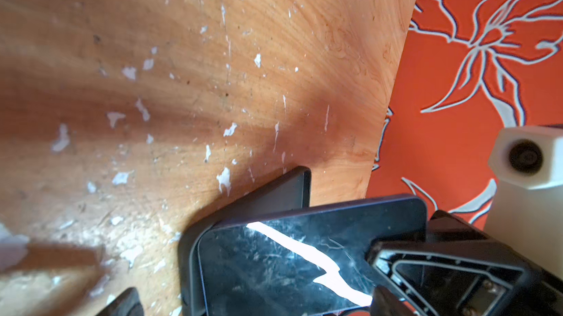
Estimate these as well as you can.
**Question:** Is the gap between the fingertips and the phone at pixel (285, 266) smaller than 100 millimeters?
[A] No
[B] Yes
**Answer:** B

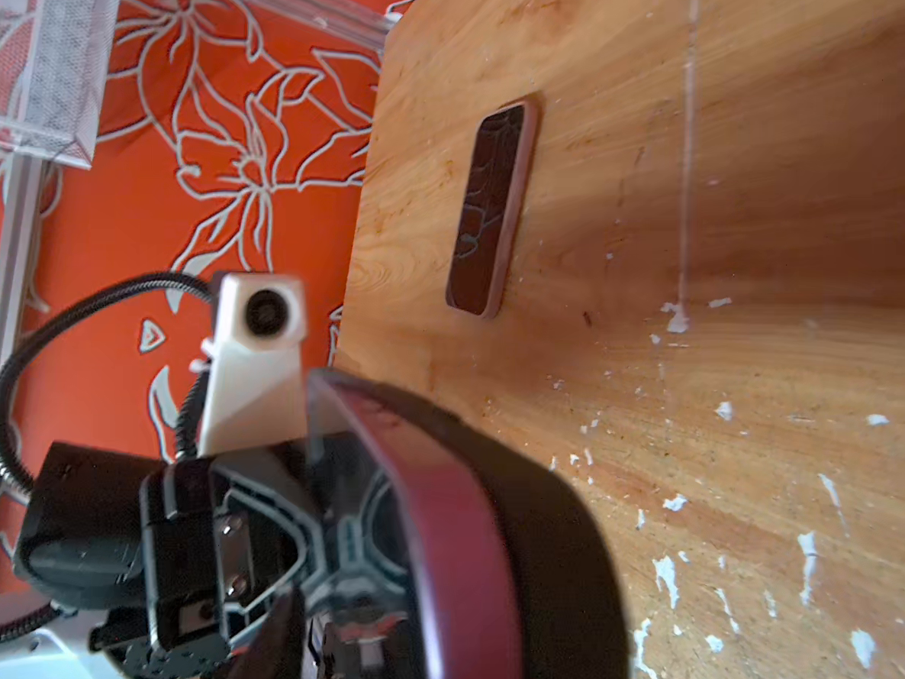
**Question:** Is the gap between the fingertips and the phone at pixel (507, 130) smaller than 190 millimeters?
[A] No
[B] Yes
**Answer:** A

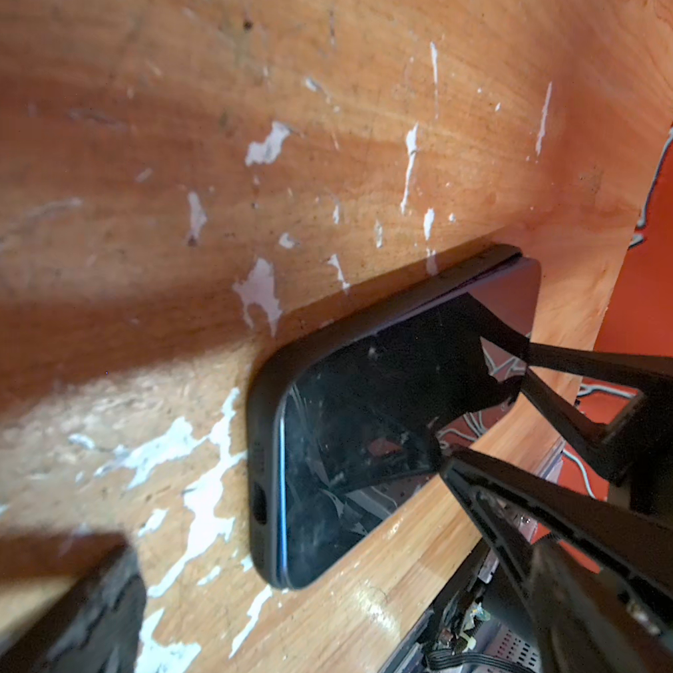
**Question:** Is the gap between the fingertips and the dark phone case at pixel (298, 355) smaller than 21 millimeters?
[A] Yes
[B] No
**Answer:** B

